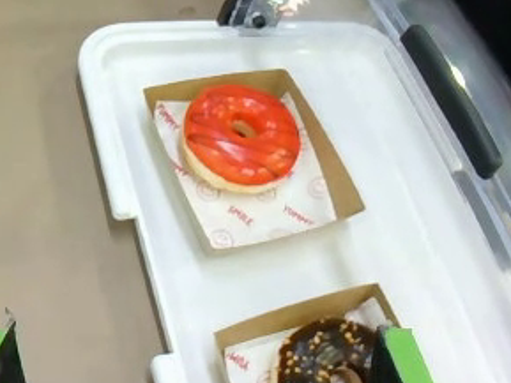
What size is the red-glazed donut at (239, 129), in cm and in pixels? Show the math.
Actual size ≈ 9.0 cm
Edges: (183, 138), (299, 138)
Apparent size = 299 - 183 = 116 px
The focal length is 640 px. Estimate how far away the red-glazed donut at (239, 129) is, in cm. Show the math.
Distance from the camera = focal length * actual size / apparent size = 640 * 9.0 / 116 = 49.7 cm
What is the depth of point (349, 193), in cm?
46.8
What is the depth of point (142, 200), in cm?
44.7
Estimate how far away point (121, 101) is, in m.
0.493
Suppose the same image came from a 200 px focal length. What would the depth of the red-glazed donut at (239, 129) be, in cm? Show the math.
Distance from the camera = focal length * actual size / apparent size = 200 * 9.0 / 116 = 15.5 cm
